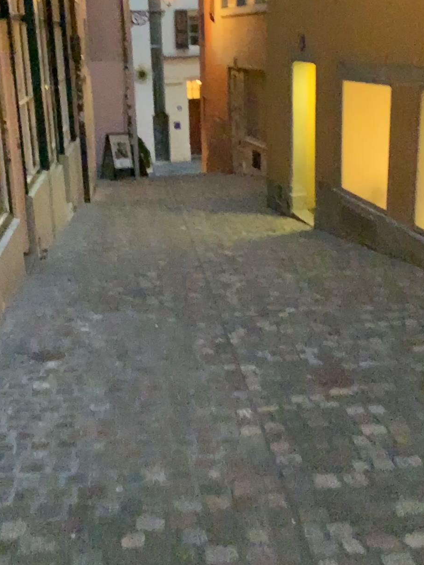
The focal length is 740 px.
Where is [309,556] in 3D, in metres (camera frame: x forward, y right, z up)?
(2.24, 0.29, -0.81)

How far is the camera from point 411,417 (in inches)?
128

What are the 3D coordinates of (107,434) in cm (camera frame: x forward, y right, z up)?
(305, -43, -62)

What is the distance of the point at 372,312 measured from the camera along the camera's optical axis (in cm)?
466

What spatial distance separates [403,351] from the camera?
13.3ft

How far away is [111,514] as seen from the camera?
2.45 metres

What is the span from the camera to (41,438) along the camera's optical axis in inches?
119

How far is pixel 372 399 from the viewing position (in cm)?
345

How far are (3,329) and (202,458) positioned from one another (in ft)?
6.69

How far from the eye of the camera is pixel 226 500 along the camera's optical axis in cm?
252

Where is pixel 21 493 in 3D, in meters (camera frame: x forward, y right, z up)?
(2.58, -0.66, -0.73)

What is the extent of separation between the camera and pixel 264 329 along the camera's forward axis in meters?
4.44

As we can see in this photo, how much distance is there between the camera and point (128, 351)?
411 cm
